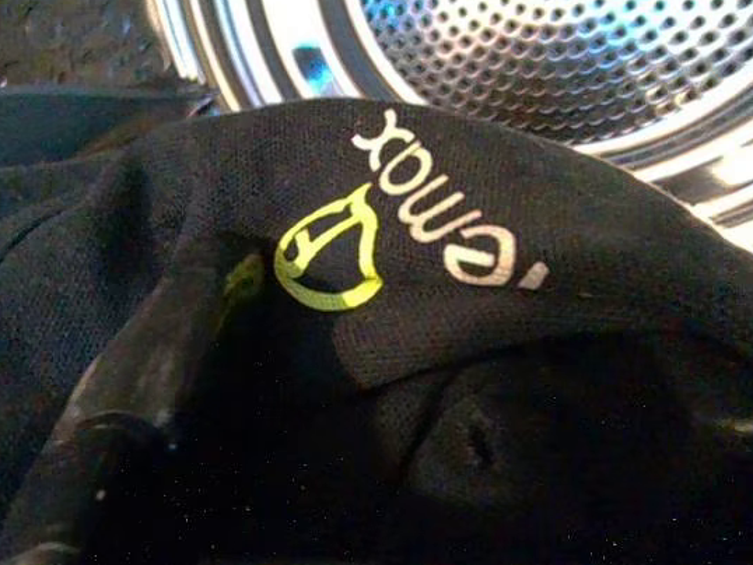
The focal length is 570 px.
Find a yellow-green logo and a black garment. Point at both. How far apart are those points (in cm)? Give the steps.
Yellow-green logo: pixel (289, 269), depth ≈ 9.4 cm
Black garment: pixel (456, 420), depth ≈ 8.2 cm
Difference in the image plane ≈ 3.3 cm
Depth difference = 9.4 − 8.2 = 1.2 cm
Straight-line distance = √(difference in the image plane² + depth difference²) = √(3.3² + 1.2²) = 3.5 cm
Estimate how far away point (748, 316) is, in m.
0.062
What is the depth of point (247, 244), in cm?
9.0
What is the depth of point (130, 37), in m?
0.432
